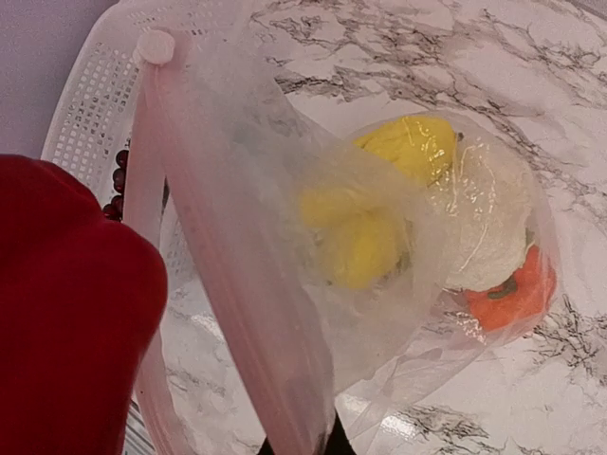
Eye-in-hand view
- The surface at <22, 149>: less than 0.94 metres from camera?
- yes
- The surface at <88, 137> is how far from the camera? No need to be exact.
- approx. 0.38 metres
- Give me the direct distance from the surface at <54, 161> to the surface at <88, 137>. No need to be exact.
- approx. 0.06 metres
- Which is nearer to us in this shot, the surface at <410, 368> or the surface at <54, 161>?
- the surface at <410, 368>
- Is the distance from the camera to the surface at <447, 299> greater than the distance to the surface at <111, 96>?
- no
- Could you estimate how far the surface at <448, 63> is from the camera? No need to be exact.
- approx. 0.28 metres
